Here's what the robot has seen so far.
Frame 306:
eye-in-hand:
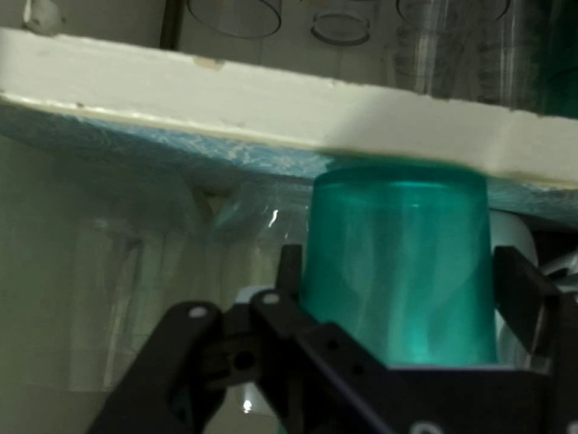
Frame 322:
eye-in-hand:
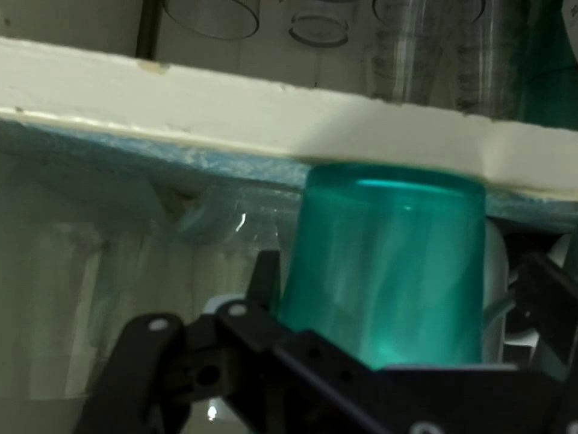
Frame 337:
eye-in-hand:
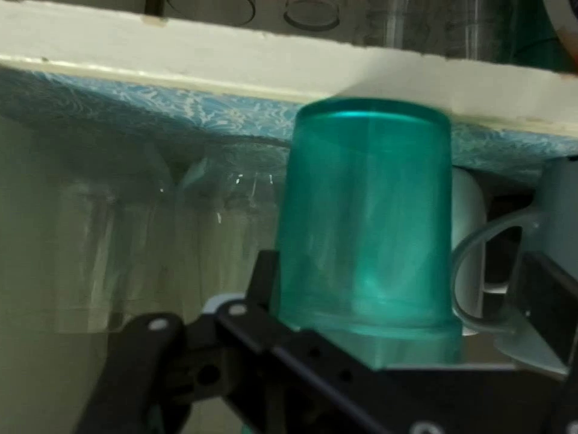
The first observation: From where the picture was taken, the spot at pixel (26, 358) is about 0.234m away.
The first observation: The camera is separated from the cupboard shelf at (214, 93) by 0.137m.
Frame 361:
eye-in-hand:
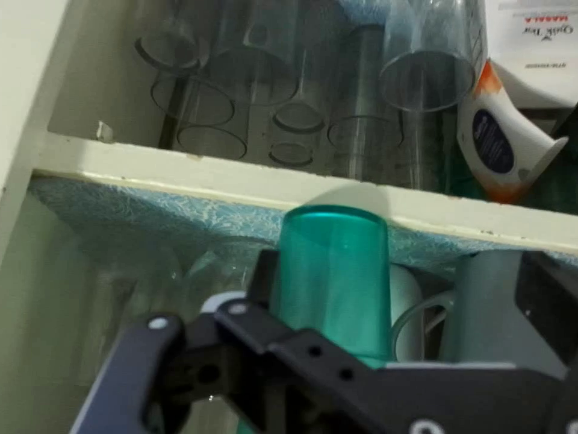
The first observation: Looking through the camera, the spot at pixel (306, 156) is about 0.158m away.
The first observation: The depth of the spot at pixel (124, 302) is 0.227m.
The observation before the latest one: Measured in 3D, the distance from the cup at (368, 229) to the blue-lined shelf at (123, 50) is 0.107m.
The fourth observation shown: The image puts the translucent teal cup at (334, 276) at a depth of 0.232m.
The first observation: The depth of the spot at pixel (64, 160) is 0.238m.
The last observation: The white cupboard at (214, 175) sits 0.255m from the camera.
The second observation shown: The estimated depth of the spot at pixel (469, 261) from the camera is 0.143m.
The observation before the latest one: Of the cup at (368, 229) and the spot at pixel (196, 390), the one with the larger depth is the cup at (368, 229).
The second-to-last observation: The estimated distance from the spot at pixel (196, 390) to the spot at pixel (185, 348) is 0.013m.
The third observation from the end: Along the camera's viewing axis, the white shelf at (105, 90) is 0.134m out.
